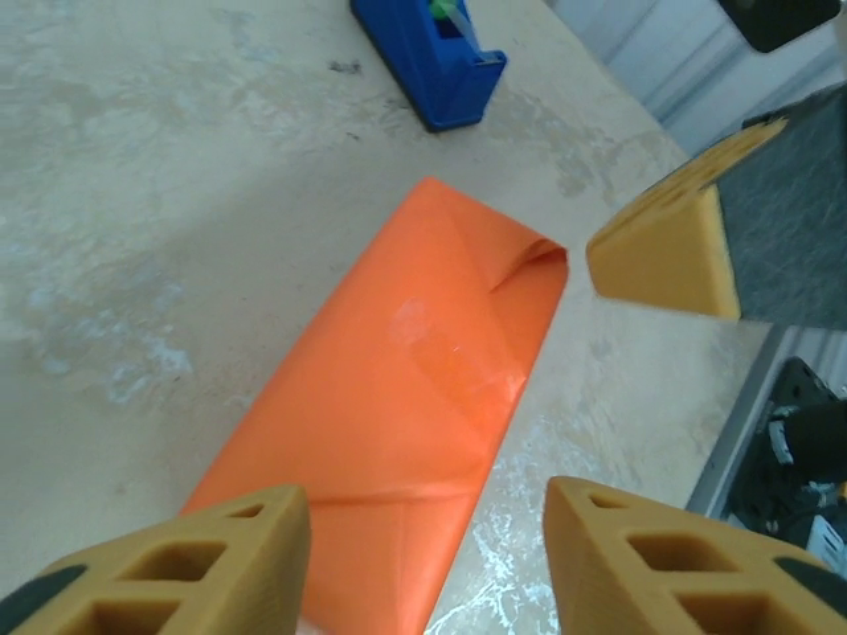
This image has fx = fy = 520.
[request] which one closer to gripper, the blue tape dispenser at x=432, y=53 or the bright orange paper at x=399, y=385?
a: the blue tape dispenser b: the bright orange paper
[reply] b: the bright orange paper
